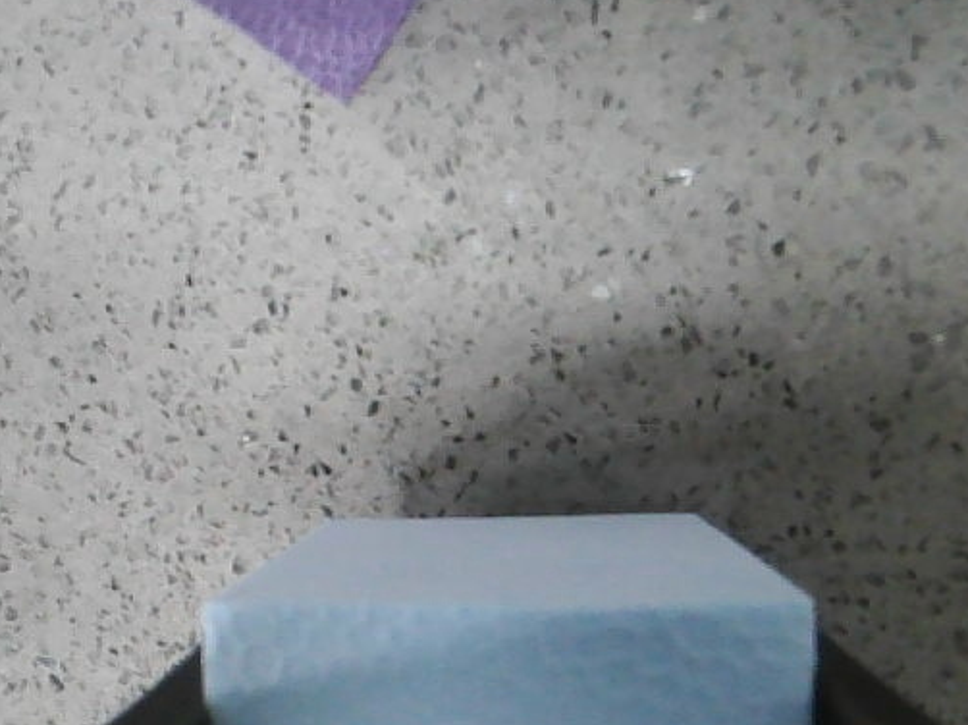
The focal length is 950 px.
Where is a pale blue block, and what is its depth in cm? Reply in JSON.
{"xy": [556, 706], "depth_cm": 8.5}
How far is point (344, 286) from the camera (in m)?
0.167
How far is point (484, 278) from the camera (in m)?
0.162
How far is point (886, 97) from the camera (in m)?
0.147
